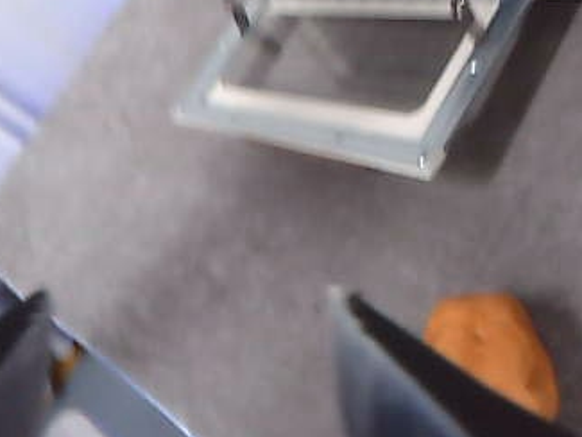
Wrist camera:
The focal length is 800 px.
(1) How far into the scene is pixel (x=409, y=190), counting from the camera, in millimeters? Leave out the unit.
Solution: 580
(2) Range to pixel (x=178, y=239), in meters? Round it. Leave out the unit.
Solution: 0.70
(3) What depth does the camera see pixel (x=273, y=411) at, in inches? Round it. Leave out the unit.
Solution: 22
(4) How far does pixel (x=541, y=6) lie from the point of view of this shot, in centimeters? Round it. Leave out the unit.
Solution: 59
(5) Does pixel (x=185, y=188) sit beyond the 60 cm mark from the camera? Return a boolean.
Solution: true
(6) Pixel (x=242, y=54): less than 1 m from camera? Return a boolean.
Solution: true
